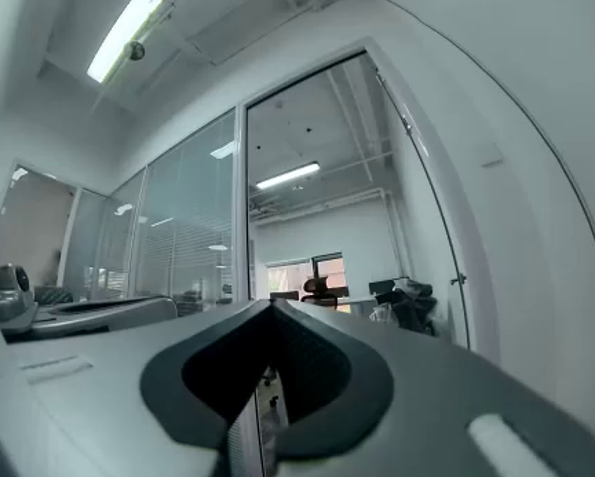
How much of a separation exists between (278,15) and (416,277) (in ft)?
15.969

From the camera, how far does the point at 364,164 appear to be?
15.370ft

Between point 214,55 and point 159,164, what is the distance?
140.5 cm

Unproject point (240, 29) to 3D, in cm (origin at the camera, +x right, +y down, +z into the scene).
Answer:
(-58.3, -224.6, 151.0)

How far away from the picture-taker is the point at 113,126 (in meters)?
2.334

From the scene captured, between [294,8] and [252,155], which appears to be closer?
[294,8]

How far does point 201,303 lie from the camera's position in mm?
1229

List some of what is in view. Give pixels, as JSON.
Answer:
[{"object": "glass wall", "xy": [174, 224]}]

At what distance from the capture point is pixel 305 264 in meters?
5.541

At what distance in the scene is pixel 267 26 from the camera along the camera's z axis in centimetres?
143.5

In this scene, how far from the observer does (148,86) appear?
2052 millimetres

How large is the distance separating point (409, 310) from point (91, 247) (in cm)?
436.4

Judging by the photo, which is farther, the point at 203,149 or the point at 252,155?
the point at 252,155

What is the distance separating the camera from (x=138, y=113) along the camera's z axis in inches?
99.01

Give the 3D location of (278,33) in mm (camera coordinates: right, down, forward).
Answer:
(-130, -1881, 1359)

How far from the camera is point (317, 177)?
5191mm

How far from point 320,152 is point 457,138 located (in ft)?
12.265

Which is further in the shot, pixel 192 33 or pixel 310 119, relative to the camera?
pixel 310 119
